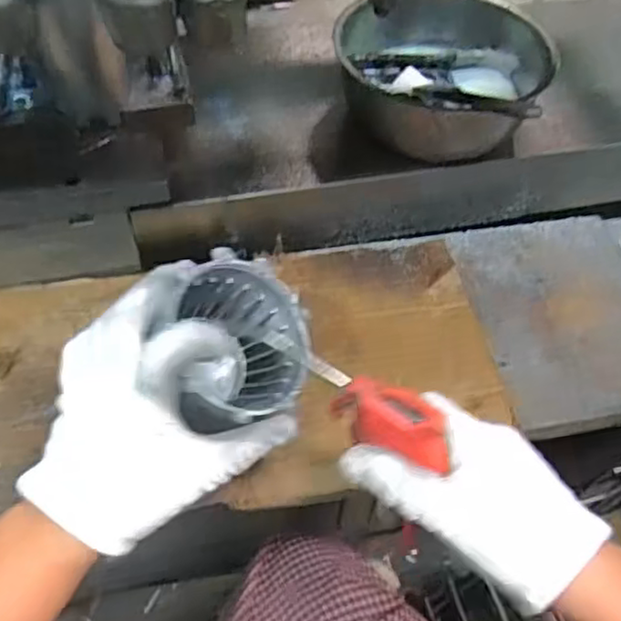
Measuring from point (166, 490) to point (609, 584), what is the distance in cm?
22.7

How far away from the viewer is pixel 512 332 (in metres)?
0.538

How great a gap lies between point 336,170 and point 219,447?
1.016 feet

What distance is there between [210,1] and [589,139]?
0.449 m

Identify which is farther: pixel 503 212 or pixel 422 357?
pixel 503 212

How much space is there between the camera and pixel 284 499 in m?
0.455

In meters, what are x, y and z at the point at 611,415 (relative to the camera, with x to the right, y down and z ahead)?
(0.228, 0.079, 0.507)

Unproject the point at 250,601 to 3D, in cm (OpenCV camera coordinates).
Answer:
(-5.1, 24.7, 58.1)

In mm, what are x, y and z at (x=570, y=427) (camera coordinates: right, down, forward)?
(195, 87, 501)

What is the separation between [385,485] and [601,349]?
272mm

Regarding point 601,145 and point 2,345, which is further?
point 601,145

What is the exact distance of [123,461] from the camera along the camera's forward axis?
370mm

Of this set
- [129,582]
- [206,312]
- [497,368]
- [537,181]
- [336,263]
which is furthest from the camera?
[129,582]

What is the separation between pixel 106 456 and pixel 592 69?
1.973 ft

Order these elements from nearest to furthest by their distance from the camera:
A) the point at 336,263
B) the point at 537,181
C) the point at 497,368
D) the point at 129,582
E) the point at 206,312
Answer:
the point at 206,312 → the point at 497,368 → the point at 336,263 → the point at 537,181 → the point at 129,582

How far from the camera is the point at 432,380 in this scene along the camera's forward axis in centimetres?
50.2

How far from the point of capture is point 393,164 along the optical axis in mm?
597

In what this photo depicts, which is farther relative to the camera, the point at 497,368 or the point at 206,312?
the point at 497,368

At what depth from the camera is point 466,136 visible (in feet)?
1.778

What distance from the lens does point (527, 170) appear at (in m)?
0.623

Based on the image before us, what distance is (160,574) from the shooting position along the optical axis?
1064 mm

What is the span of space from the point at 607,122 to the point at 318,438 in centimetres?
42.5

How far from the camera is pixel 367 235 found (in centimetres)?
62.0
